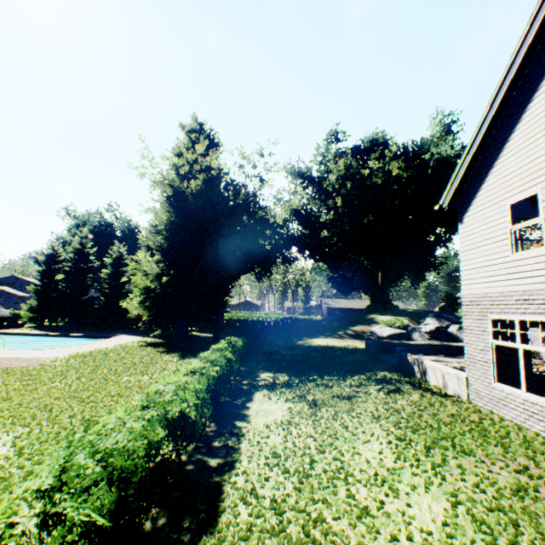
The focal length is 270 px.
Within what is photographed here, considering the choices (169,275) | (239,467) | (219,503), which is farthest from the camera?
(169,275)

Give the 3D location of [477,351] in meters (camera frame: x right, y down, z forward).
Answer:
(6.56, 2.52, 8.73)

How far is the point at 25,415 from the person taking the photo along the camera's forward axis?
29.0 ft

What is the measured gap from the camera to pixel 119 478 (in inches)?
143

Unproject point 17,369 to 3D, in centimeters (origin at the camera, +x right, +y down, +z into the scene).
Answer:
(-1351, 512, 1443)

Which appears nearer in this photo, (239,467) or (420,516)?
(420,516)

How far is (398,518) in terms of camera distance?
4371 millimetres

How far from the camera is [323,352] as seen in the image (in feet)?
68.8

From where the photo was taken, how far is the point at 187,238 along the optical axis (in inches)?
1063

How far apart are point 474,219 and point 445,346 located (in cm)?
1304

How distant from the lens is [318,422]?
8102 mm

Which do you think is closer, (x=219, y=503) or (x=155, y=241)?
(x=219, y=503)

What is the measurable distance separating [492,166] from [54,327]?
47108mm

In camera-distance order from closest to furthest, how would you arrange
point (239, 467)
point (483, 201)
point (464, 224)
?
point (239, 467) < point (483, 201) < point (464, 224)

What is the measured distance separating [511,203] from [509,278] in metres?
2.08

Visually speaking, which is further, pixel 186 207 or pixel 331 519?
pixel 186 207

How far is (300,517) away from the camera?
4527 mm

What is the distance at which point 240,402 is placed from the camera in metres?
10.7

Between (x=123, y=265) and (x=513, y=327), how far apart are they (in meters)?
42.7

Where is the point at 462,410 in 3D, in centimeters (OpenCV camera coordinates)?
(555, 404, 795)

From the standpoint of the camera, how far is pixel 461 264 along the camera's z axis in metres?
9.60

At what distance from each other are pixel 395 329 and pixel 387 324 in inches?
43.0

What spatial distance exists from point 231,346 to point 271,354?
8054mm
